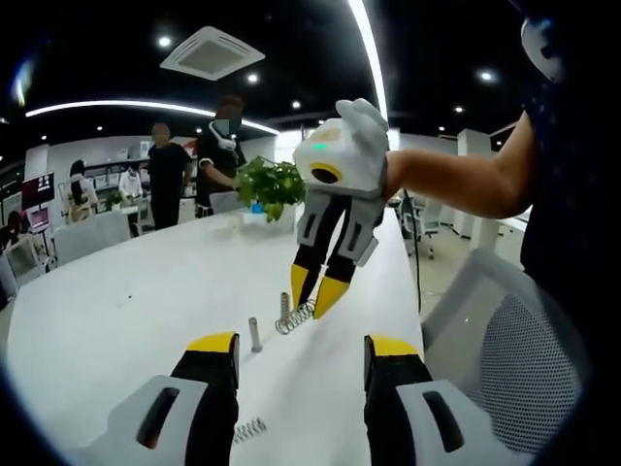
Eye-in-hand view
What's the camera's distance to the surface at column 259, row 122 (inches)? 186.2 in
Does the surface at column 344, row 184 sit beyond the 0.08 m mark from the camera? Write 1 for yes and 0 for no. 1
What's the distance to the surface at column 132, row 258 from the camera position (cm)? 54.8 cm
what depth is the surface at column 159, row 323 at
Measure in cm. 28.1 cm
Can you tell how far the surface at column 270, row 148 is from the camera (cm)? 525.6 cm
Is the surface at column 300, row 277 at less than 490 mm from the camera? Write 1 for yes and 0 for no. 1
